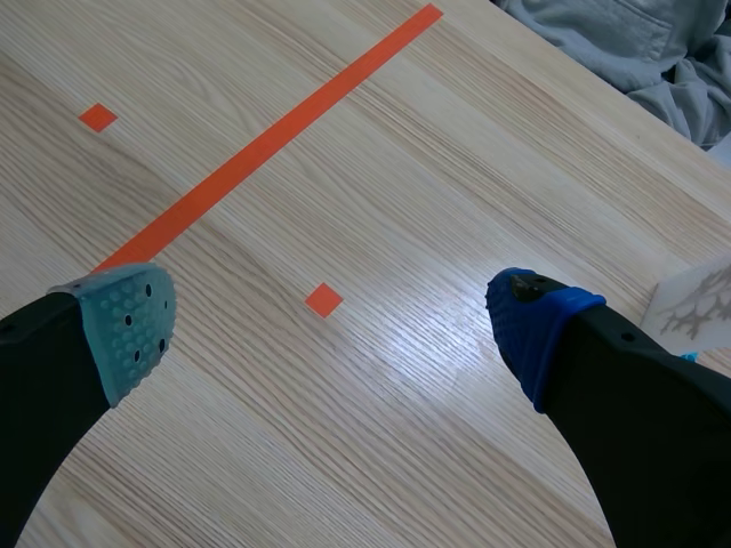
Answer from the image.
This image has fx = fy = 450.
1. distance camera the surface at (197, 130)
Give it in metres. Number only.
0.342
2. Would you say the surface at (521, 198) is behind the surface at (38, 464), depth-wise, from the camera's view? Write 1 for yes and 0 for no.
1
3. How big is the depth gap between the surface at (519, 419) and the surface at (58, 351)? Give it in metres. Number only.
0.228
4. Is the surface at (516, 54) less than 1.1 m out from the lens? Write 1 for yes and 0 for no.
1
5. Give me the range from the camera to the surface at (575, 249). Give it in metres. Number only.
0.378
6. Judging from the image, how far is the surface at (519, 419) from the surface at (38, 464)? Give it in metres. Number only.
0.289
